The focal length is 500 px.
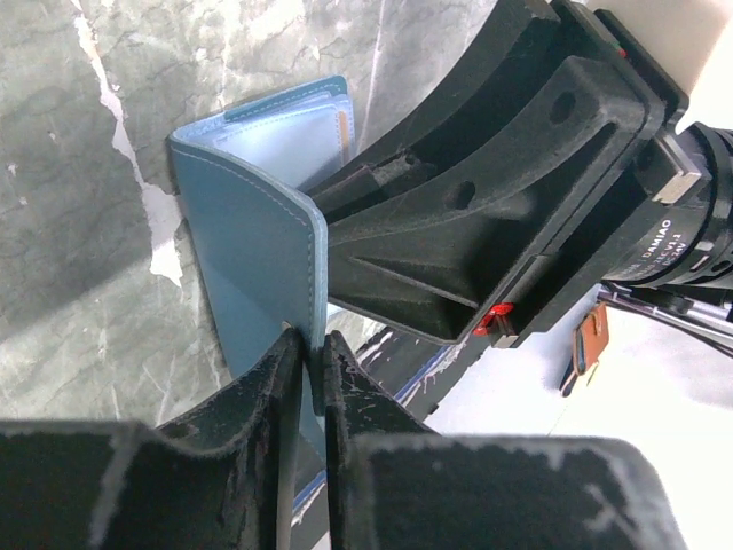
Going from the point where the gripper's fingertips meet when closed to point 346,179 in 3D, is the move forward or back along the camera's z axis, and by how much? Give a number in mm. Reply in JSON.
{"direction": "forward", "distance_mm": 22}

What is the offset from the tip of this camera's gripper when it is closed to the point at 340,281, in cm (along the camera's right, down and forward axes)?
(0.7, -1.6, 2.4)

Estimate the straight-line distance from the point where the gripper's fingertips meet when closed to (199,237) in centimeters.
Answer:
5.4

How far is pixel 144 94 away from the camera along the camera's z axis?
144 millimetres

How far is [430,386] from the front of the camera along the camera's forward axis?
0.37 m

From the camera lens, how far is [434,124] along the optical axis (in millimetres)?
160

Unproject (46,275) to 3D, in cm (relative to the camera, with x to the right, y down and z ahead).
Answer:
(-9.4, 0.0, 13.8)

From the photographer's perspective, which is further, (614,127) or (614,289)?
(614,289)

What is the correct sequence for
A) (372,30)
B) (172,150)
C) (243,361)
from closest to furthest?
(172,150) < (243,361) < (372,30)

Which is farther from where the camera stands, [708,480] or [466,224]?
[708,480]

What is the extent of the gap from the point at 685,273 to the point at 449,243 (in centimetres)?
8.3

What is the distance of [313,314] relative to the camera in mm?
131

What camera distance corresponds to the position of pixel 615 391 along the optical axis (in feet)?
3.34

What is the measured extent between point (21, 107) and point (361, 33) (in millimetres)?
135

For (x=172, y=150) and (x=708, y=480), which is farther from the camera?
(x=708, y=480)

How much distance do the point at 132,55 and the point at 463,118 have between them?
0.10 m

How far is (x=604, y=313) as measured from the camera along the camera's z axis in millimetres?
768

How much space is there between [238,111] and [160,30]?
0.120ft

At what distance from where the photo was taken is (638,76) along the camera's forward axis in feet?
0.40

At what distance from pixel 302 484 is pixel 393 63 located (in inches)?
9.10

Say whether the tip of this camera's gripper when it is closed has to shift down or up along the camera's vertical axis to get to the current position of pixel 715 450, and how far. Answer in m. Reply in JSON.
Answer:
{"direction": "down", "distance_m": 0.285}

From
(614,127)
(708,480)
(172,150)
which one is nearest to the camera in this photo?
(614,127)

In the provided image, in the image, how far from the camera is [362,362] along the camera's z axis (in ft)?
0.97

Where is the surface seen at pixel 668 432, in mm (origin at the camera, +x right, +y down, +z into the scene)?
(560, 294, 951)

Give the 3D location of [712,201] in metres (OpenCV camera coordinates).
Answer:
(0.106, -0.023, 0.158)

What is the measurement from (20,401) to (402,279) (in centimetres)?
12.7

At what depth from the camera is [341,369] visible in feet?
0.35
